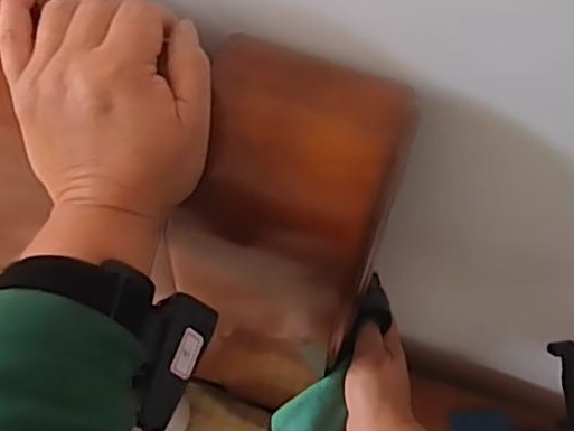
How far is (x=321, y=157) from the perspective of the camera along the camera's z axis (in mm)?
345

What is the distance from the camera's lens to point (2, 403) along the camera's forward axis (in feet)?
0.83

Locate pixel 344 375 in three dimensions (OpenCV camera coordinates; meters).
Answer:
(0.046, 0.126, 0.514)

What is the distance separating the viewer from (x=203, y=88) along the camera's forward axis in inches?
13.17

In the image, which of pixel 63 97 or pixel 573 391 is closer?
pixel 63 97

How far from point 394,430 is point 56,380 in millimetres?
281

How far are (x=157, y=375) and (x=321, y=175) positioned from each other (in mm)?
130

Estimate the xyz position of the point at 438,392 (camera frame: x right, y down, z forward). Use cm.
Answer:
(18.9, 22.0, 79.7)

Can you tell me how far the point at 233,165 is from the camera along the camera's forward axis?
362mm

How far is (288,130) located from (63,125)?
10.9 centimetres

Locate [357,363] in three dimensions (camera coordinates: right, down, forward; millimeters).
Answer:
(56, 114, 503)

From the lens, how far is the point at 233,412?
2.704 ft

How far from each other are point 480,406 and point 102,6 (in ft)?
2.11

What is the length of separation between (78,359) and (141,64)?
0.457 ft

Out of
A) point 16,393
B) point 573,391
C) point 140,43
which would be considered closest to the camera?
point 16,393

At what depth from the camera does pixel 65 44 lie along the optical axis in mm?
330

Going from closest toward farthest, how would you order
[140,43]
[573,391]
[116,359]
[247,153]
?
[116,359]
[140,43]
[247,153]
[573,391]

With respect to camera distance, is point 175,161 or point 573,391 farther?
point 573,391

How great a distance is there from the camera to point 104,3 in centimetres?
33.6

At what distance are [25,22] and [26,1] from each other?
15mm

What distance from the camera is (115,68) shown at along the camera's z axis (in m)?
0.32

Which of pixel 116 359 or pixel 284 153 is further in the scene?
pixel 284 153

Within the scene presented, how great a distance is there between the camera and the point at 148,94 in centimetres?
32.1
